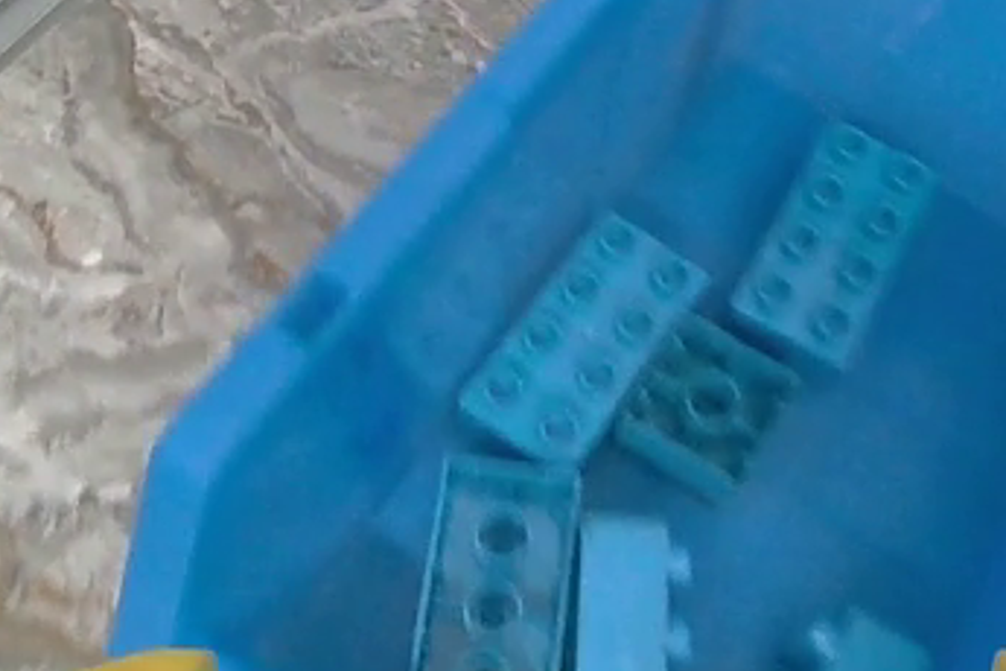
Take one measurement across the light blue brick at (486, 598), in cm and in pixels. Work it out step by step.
True size ≈ 3.0 cm
Edges: (427, 591), (563, 608)
Size in the image = √((563 - 427)² + (608 - 591)²) = 137 px
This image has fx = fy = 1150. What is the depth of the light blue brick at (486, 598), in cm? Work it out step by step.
Distance = focal length × true size / size in the image = 1150 × 3.0 / 137 = 25.2 cm
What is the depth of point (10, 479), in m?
0.28
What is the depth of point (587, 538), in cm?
25.5
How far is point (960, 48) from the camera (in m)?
0.28
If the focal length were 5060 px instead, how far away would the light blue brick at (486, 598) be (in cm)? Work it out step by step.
Distance = focal length × true size / size in the image = 5060 × 3.0 / 137 = 110.8 cm
